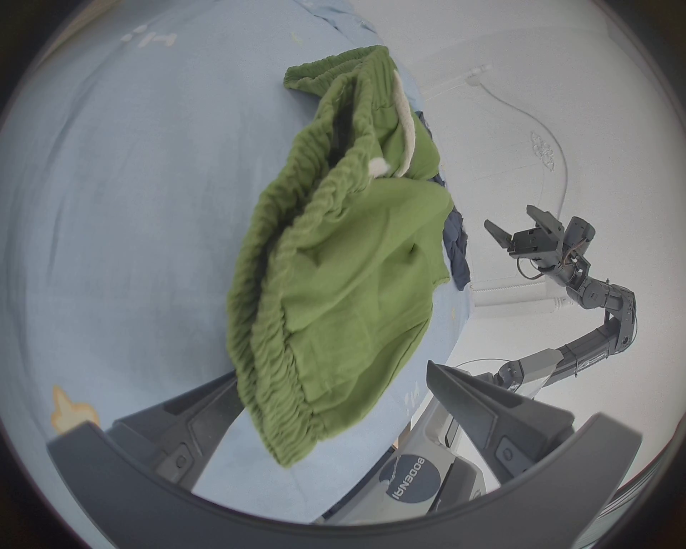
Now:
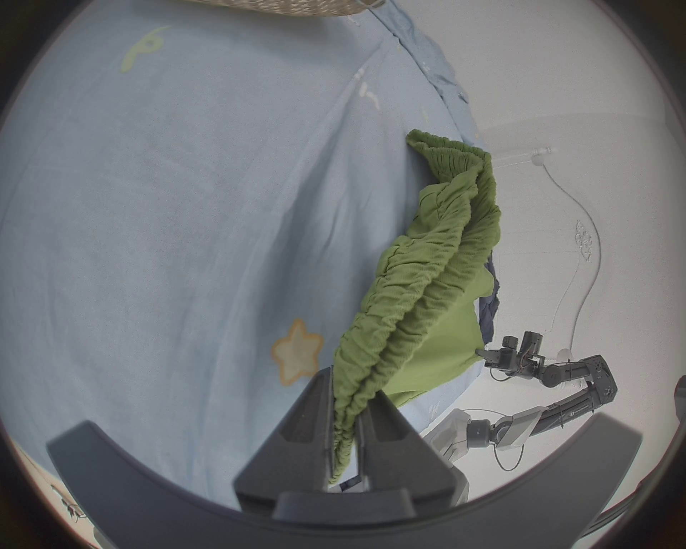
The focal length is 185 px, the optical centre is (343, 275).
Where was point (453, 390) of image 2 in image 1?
[437, 356]
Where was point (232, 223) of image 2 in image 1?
out of view
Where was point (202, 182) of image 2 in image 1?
out of view
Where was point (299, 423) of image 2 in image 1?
on the gripper
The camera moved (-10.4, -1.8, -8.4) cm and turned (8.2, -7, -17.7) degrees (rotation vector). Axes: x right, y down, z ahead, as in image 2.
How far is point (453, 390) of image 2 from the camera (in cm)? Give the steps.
Match in image 1: (437, 356)
Lens distortion: too large to triangulate
Depth ≈ 35.0 cm
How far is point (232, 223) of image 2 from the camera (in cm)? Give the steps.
Match in image 1: out of view, so can't triangulate
Depth ≈ 7.6 cm
